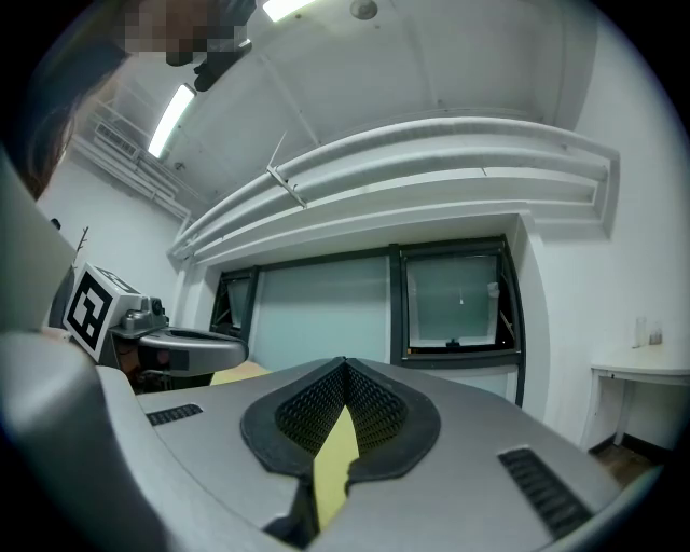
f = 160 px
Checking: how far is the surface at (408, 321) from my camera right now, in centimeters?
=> I'd say 113.2 centimeters.
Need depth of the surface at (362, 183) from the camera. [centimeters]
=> The depth is 95.9 centimeters.
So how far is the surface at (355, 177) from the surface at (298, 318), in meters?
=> My estimate is 1.312 meters.
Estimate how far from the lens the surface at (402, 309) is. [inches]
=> The depth is 43.2 inches.
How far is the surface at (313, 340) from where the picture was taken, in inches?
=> 55.3 inches, roughly.
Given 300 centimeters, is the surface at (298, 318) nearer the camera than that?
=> yes
